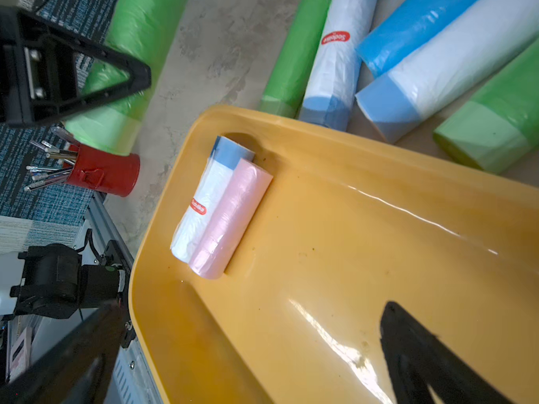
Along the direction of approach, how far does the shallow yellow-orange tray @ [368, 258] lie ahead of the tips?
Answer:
10.2 cm
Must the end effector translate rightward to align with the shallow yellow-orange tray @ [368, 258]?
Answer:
yes
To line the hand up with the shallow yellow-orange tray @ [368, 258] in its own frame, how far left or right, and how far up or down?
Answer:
right: 9.6 cm; down: 7.3 cm
